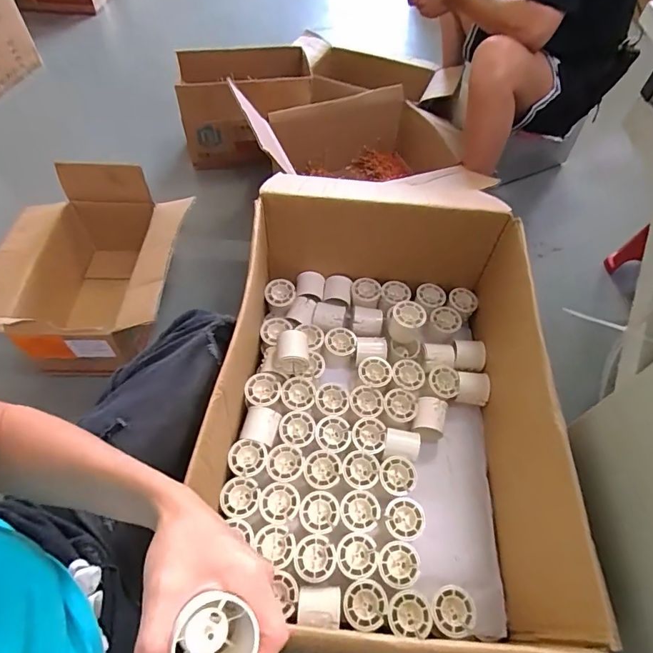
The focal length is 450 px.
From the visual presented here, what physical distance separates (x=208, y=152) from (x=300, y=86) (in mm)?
354

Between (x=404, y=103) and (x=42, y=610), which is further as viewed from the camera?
(x=404, y=103)

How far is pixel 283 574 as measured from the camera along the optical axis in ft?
1.897

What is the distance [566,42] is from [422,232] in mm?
782

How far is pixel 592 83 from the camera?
117.9cm

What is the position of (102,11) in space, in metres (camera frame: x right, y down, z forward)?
(-1.012, -1.426, 2.072)

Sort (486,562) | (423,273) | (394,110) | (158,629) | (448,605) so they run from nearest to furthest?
(158,629) → (448,605) → (486,562) → (423,273) → (394,110)

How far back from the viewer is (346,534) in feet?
1.985

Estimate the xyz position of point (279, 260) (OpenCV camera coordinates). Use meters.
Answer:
(-0.085, -0.121, 0.827)

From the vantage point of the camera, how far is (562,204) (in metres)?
1.292

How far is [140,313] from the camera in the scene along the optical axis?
34.55 inches

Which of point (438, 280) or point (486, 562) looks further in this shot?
point (438, 280)

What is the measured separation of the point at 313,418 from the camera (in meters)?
0.700

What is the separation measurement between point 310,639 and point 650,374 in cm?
42.7

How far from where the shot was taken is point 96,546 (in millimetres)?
492

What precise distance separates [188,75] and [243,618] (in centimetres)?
145.5

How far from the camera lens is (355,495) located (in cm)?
63.0

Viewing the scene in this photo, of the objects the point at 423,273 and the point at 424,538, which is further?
the point at 423,273

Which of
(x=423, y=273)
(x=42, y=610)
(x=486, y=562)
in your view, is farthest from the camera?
(x=423, y=273)

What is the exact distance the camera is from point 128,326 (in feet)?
2.873

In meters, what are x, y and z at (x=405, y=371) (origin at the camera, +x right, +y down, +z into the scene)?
(0.132, 0.074, 0.742)

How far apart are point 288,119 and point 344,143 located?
0.184 metres

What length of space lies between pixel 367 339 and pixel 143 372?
0.365 meters
